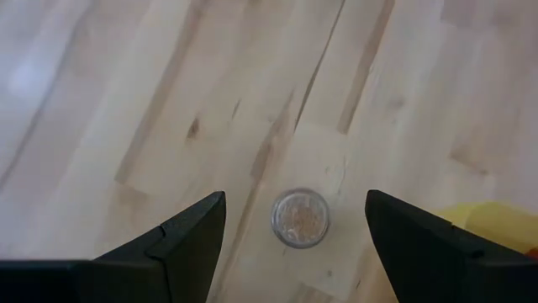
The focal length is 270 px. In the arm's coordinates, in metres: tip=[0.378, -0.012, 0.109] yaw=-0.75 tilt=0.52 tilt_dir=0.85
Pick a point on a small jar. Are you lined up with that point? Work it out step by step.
Small jar: pixel (301, 218)
Spot straight below the gripper: (289, 201)
Gap right in the picture: about 0.008 m
Gap up in the picture: about -0.010 m
Picture right, in the arm's axes = (cos(yaw), sin(yaw)) = (cos(-0.75), sin(-0.75)) = (0.732, -0.682)
Picture up, in the arm's axes = (-sin(yaw), cos(yaw)) = (0.682, 0.732)
Move = gap right * picture right + gap up * picture up = 0.008 * (0.732, -0.682) + (-0.010) * (0.682, 0.732) = (-0.001, -0.013) m
New position = tip + move = (0.378, -0.012) + (-0.001, -0.013) = (0.377, -0.025) m
Distance to move = sqrt((-0.001)^2 + (-0.013)^2) = 0.013 m
Lined up (within 0.02 m)? 0.013 < 0.02, so yes
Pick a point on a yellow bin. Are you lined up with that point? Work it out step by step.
Yellow bin: pixel (504, 220)
Spot straight below the gripper: (289, 201)
Gap right in the picture: about 0.129 m
Gap up in the picture: about -0.012 m
Picture right, in the arm's axes = (cos(yaw), sin(yaw)) = (cos(-0.75), sin(-0.75)) = (0.732, -0.682)
Picture up, in the arm's axes = (-sin(yaw), cos(yaw)) = (0.682, 0.732)
Move = gap right * picture right + gap up * picture up = 0.129 * (0.732, -0.682) + (-0.012) * (0.682, 0.732) = (0.086, -0.097) m
New position = tip + move = (0.378, -0.012) + (0.086, -0.097) = (0.464, -0.109) m
Distance to move = sqrt(0.086^2 + (-0.097)^2) = 0.130 m
Lined up (within 0.02 m)? 0.130 >= 0.02, so no
